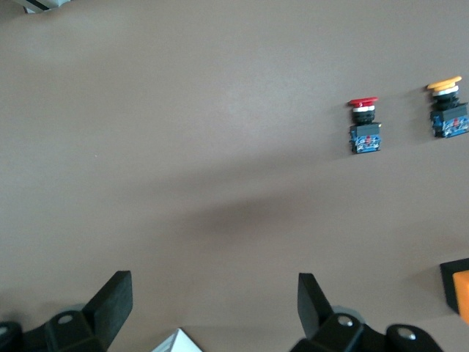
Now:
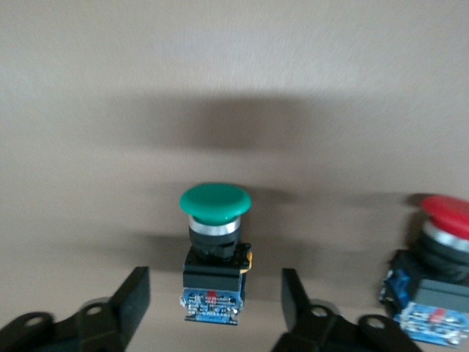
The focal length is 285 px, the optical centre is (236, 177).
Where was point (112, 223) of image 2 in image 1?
[233, 153]
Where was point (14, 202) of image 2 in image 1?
[190, 158]
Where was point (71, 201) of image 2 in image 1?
[214, 149]
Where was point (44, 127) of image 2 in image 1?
[199, 121]
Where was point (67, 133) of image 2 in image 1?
[209, 121]
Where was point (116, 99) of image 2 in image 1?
[226, 101]
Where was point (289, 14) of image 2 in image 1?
[281, 54]
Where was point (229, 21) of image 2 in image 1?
[261, 62]
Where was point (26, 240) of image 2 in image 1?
[197, 175]
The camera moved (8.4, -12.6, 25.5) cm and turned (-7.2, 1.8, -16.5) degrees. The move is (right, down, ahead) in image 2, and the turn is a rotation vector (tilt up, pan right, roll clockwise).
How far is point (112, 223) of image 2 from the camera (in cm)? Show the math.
Same point in image 1: (233, 153)
Lens distortion: small
Corrected for the turn = (233, 153) rotated by (7.2, -1.8, 16.5) degrees = (236, 116)
Shift in x = 236 − 112 = 124 px
Pixels from centre = 236 − 236 = 0 px
Depth = (focal length × move right − pixels from centre × move ahead) ÷ shift = (285 × 8.4 − 0 × 25.5) ÷ 124 = (2394 − 0) ÷ 124 = 2394 ÷ 124 = 19.3 cm
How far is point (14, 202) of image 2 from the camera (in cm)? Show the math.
Same point in image 1: (190, 158)
Lens distortion: small
Corrected for the turn = (190, 158) rotated by (7.2, -1.8, 16.5) degrees = (193, 108)
Shift in x = 193 − 14 = 179 px
Pixels from centre = 193 − 236 = -43 px
Depth = (focal length × move right − pixels from centre × move ahead) ÷ shift = (285 × 8.4 − (-43) × 25.5) ÷ 179 = (2394 − (-1096.5)) ÷ 179 = 3490.5 ÷ 179 = 19.5 cm
